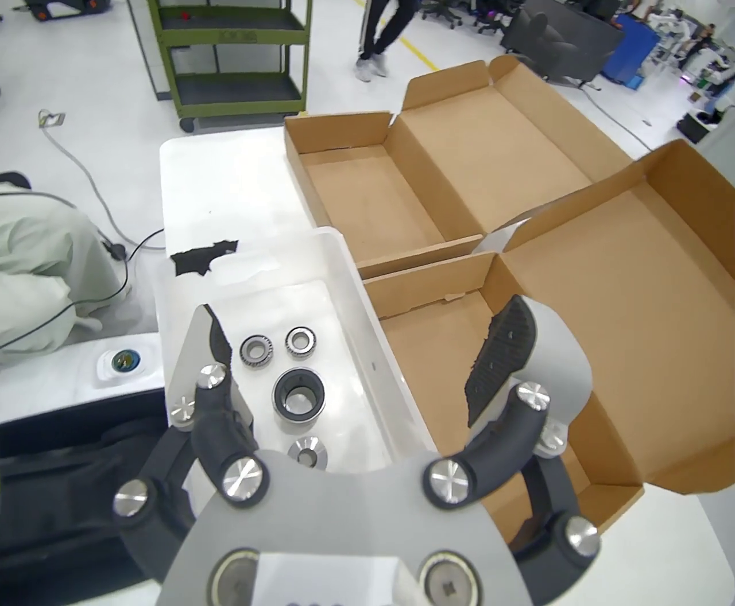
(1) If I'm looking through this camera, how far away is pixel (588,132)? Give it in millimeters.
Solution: Pixel (588,132) sits about 405mm away.
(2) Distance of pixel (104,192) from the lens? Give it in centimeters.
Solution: 108.3cm or so.
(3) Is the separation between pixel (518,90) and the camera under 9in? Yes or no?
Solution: No
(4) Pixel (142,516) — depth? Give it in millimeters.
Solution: Somewhere near 58mm.
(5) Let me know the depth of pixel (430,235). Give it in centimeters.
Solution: Looks like 45.6cm.
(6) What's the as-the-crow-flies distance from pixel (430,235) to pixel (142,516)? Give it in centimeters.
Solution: Around 45.7cm.
